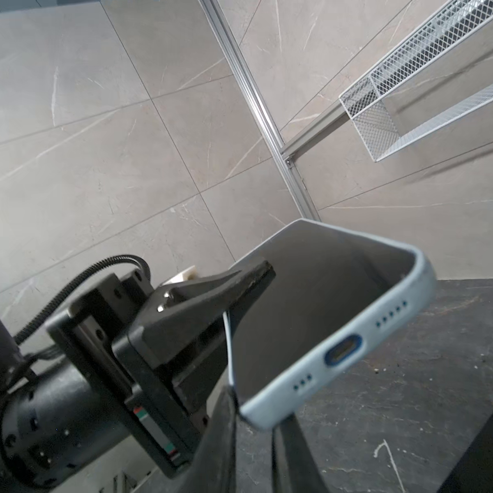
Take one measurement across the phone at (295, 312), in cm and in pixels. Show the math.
Real size ≈ 7.6 cm
Opposite edges: (228, 365), (389, 239)
Size in the image = √((389 - 228)² + (365 - 239)²) = 204 px
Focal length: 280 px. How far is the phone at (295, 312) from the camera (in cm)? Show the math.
Distance = focal length · real size / size in the image = 280 · 7.6 / 204 = 10.4 cm
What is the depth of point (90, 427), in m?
0.133
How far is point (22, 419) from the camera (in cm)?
13.4
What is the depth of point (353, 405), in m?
0.421
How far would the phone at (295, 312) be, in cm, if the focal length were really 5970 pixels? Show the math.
Distance = focal length · real size / size in the image = 5970 · 7.6 / 204 = 222.4 cm
